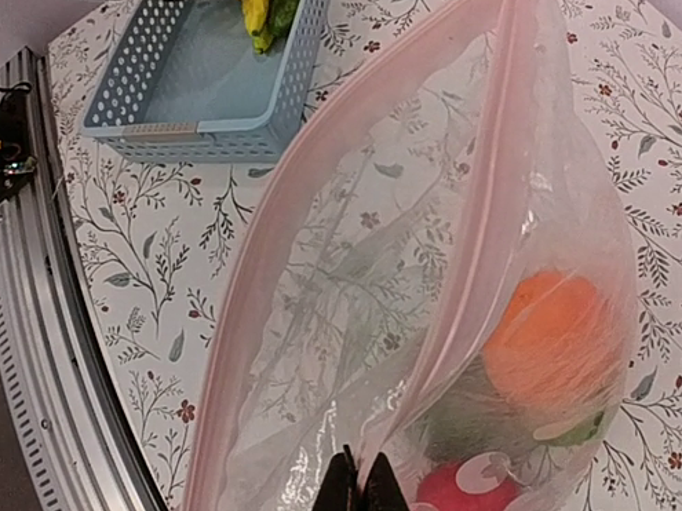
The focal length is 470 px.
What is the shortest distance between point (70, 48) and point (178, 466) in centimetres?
59.9

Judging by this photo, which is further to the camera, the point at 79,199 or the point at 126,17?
the point at 126,17

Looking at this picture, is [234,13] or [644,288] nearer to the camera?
[644,288]

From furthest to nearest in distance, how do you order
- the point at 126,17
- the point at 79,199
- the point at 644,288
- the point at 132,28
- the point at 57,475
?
1. the point at 126,17
2. the point at 79,199
3. the point at 132,28
4. the point at 57,475
5. the point at 644,288

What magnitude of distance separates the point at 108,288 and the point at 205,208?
0.129 m

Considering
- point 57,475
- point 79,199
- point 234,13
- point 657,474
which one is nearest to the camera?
point 657,474

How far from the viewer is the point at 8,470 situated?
38.3 centimetres

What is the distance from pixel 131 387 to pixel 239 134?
24.5cm

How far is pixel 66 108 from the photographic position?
20.94 inches

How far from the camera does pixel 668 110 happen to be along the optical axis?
36.6 cm

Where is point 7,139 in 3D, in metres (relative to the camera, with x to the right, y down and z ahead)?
(-0.442, -0.146, 0.499)

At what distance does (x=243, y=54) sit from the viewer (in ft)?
1.588

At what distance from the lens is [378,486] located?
7.8 centimetres

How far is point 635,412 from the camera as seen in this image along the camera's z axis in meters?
0.298

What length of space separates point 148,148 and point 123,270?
0.122 meters

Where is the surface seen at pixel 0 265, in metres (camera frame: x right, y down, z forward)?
(-0.415, 0.017, 0.469)

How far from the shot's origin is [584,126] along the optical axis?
373mm

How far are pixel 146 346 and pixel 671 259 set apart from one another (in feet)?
1.527

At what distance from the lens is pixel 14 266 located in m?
0.463

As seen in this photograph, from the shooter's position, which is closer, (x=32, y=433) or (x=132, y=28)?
(x=32, y=433)

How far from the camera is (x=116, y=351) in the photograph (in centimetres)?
40.2

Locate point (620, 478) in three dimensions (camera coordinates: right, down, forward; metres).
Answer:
(0.209, 0.173, 0.285)

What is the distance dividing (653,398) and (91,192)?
577 millimetres
